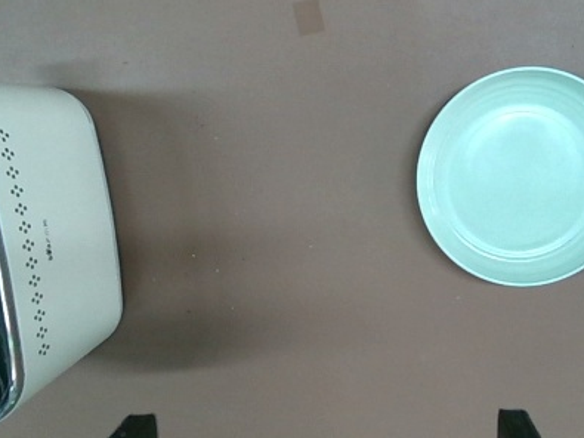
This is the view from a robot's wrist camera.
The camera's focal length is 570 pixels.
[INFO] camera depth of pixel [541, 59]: 496 mm.
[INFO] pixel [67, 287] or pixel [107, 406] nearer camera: Pixel [67, 287].
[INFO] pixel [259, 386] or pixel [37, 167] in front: Pixel [37, 167].
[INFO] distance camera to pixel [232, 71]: 542 mm.
